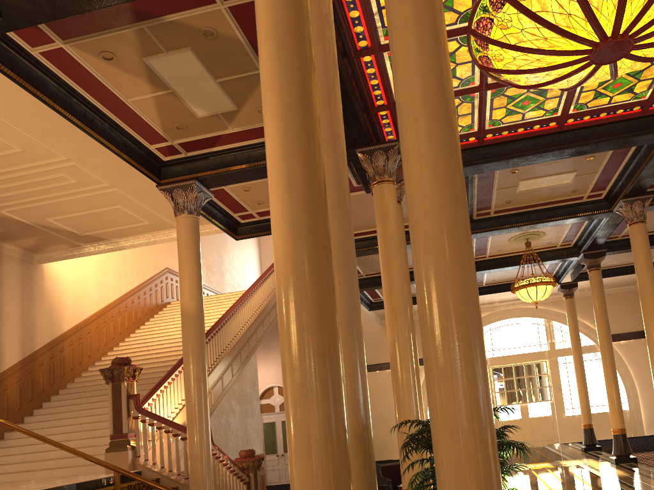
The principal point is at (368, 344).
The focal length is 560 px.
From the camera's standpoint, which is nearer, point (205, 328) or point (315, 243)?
point (315, 243)

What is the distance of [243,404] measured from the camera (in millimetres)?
13268

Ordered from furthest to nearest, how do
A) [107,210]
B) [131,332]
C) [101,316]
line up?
[131,332] > [101,316] > [107,210]

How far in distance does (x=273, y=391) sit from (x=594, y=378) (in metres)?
13.5

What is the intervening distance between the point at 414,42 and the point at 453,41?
381 centimetres

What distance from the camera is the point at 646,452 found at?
16.8m

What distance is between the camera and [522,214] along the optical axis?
1263 cm

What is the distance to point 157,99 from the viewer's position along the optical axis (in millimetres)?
7024

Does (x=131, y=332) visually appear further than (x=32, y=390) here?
Yes

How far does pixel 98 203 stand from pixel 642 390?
21.5 metres

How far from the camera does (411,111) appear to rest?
3173mm

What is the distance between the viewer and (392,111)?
7.76 m

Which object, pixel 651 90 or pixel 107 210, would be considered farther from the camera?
pixel 107 210

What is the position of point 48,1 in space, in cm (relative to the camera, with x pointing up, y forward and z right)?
(304, 493, -290)

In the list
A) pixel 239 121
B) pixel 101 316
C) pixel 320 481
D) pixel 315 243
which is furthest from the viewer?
pixel 101 316

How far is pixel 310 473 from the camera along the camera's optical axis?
3.02 meters

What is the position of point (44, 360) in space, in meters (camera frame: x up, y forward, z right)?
(-0.37, 12.23, -7.18)

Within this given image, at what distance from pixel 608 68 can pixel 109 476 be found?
26.8ft

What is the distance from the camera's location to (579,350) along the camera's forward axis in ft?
63.3

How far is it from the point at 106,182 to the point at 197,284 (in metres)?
2.59

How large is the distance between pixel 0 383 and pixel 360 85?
359 inches

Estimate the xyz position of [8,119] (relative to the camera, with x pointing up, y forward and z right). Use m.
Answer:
(2.94, 7.28, -4.79)

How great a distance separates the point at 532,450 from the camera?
70.4 feet
